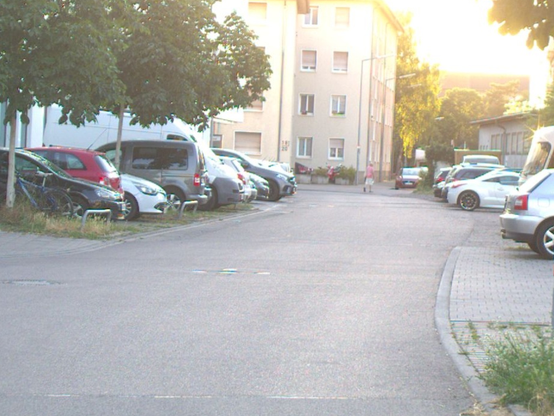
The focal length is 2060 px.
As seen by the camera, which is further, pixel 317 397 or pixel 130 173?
pixel 130 173

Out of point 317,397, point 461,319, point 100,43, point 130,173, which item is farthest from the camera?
point 130,173

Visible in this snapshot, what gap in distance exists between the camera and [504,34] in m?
11.7

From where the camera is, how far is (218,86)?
1900 inches

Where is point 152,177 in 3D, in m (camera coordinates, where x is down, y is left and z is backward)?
(-0.66, 2.73, -45.37)

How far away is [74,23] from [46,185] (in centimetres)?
308

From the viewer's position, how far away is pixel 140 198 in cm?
4356

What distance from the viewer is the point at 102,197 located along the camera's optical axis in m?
39.7

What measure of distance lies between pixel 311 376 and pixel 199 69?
31421 millimetres

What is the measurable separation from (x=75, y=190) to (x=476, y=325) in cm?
1907

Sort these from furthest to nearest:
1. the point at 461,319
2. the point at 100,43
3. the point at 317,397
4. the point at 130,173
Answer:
the point at 130,173
the point at 100,43
the point at 461,319
the point at 317,397

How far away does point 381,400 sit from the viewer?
45.5 ft

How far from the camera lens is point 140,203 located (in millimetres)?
40355

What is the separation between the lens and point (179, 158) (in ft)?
164

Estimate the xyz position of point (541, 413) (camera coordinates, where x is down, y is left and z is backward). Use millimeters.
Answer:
(1240, -1605, -12538)

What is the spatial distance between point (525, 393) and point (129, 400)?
8.58 feet

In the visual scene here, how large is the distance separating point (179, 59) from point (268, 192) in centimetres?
1417

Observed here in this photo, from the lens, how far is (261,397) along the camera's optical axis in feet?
46.2

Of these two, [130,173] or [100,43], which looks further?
[130,173]

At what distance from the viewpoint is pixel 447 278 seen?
27749mm

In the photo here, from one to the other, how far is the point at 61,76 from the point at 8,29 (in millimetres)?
1314

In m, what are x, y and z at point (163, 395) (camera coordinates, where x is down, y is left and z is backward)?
(1.27, 0.77, -14.04)
